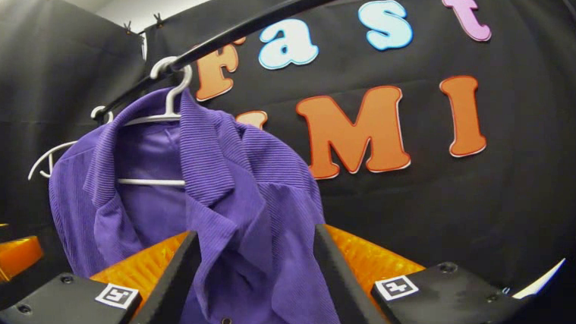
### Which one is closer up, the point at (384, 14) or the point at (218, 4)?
point at (384, 14)

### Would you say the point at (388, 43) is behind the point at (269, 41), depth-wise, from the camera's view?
nope

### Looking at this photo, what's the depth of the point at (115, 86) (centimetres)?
87

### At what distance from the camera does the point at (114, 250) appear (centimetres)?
24

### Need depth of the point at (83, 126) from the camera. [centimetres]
72

